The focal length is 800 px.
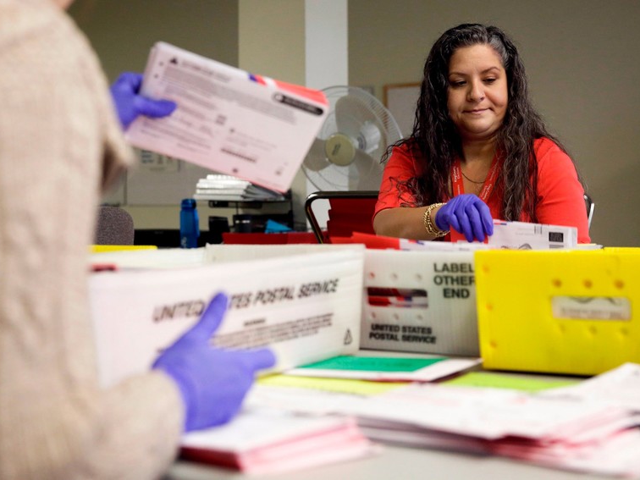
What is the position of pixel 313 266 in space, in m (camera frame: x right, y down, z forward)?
(-0.01, 0.04, 1.16)

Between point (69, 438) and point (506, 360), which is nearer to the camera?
point (69, 438)

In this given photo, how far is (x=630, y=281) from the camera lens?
1073 millimetres

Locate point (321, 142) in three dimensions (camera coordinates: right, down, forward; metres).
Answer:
(0.01, -0.44, 3.62)

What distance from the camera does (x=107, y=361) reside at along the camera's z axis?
878mm

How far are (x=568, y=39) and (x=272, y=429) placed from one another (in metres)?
4.70

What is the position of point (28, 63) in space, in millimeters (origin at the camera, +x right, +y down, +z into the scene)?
(-233, -141, 639)

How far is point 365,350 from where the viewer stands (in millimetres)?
1297

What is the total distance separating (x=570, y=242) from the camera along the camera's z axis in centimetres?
142

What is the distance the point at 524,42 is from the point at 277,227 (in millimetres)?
2230

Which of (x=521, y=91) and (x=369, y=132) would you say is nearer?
(x=521, y=91)

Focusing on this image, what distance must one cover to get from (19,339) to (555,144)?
194 cm

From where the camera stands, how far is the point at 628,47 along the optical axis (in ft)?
15.7

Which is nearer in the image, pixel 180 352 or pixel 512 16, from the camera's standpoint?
pixel 180 352

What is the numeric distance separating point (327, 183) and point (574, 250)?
8.25 ft

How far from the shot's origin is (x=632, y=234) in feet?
15.9

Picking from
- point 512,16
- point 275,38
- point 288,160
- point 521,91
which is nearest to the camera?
point 288,160

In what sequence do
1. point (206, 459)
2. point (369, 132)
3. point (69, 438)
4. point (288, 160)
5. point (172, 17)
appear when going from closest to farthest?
point (69, 438)
point (206, 459)
point (288, 160)
point (369, 132)
point (172, 17)

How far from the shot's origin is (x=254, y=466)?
0.73 m

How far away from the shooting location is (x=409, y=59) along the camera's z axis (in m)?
5.49

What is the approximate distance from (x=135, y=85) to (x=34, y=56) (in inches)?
15.7

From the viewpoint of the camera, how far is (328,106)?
107cm

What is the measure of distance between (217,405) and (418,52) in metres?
4.94
